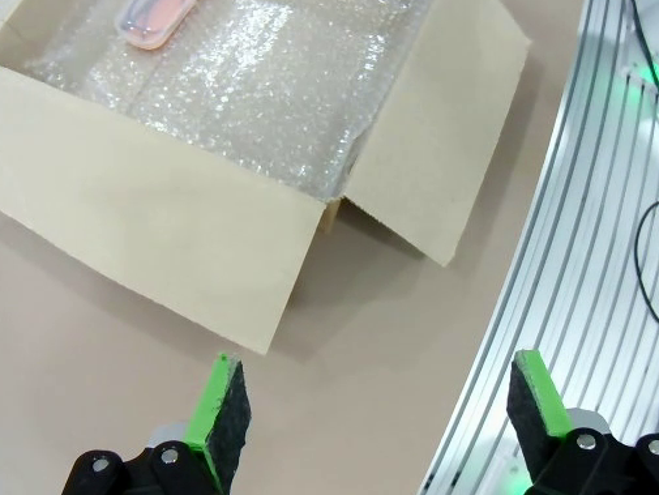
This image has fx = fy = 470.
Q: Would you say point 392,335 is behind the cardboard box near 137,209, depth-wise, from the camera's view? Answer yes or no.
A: Yes
